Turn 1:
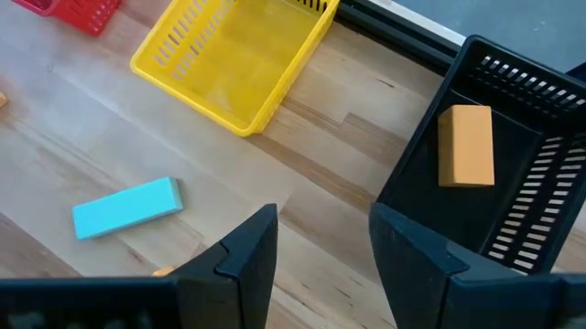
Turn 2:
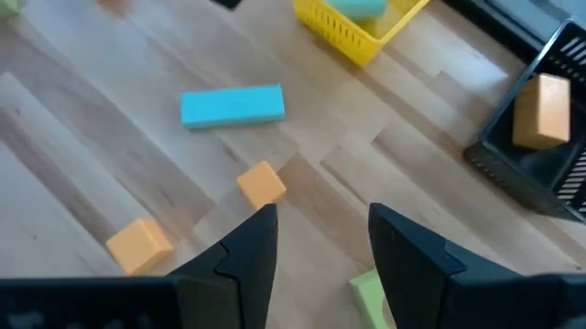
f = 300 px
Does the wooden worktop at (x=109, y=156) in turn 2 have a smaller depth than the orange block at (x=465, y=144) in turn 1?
no
